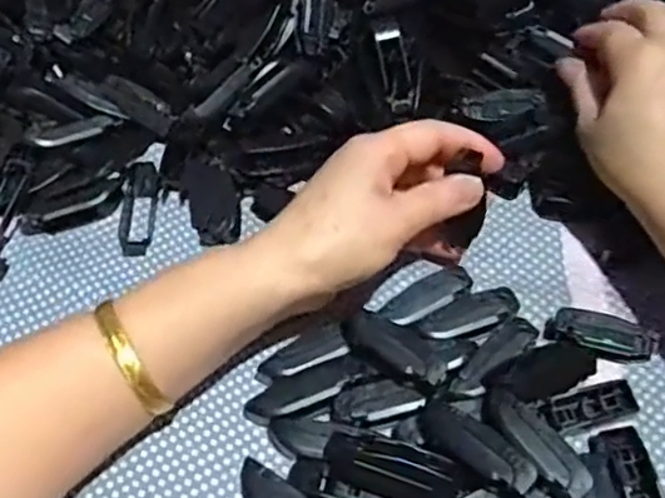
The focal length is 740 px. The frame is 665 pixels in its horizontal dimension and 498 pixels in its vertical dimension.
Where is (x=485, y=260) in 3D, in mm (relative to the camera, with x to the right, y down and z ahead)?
(82, 6, 394)

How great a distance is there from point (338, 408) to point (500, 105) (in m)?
0.194

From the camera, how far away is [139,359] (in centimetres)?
30.3

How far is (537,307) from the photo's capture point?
377 millimetres

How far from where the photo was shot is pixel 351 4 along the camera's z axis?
1.357 feet

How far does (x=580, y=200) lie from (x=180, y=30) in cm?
25.1

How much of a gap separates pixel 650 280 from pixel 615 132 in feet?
0.263

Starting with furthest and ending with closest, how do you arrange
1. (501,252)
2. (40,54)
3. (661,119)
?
(40,54)
(501,252)
(661,119)

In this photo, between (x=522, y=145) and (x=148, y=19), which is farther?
(x=148, y=19)

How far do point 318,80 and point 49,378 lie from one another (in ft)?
0.706

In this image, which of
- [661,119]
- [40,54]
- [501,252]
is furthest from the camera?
[40,54]

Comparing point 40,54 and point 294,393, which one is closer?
point 294,393

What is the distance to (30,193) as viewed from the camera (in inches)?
16.14

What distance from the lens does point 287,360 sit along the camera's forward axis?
1.163ft

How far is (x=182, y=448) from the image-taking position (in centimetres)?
34.6

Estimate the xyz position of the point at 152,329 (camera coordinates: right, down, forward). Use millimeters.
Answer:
(-74, 33, 307)

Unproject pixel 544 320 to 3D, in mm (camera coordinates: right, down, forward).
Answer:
(107, 36, 371)

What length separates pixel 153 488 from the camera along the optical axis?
336 mm

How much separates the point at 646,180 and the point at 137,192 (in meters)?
0.268

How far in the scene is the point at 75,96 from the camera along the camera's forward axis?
0.444 metres

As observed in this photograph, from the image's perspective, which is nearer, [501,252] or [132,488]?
[132,488]

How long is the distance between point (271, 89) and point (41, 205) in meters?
0.141

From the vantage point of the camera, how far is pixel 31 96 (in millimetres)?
415
